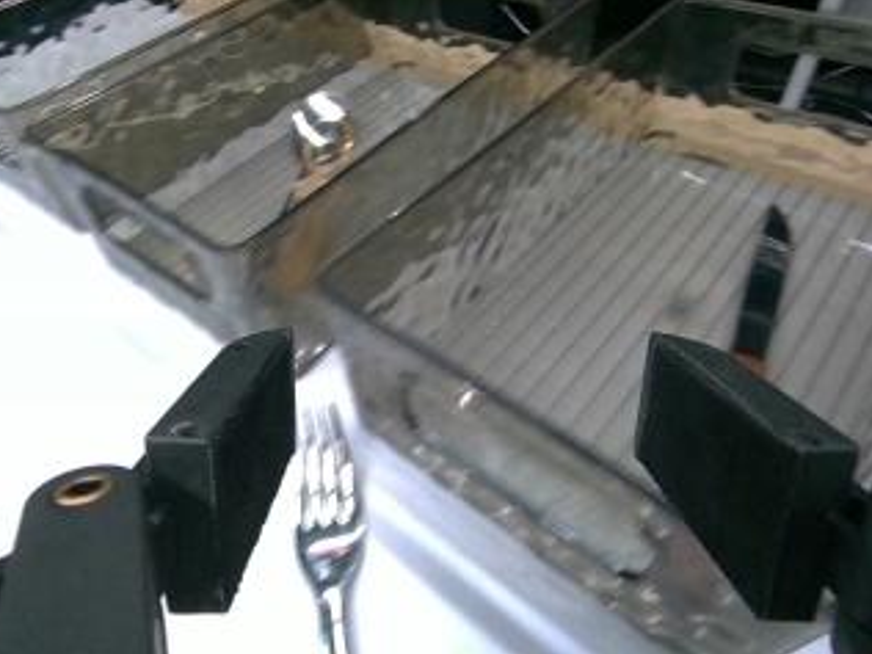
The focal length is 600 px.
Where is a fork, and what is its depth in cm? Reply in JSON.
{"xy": [329, 533], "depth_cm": 21.0}
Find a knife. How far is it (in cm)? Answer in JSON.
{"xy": [771, 252], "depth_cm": 27.6}
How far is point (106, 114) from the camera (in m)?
0.311
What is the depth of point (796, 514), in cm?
6.9
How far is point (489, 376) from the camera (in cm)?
24.7
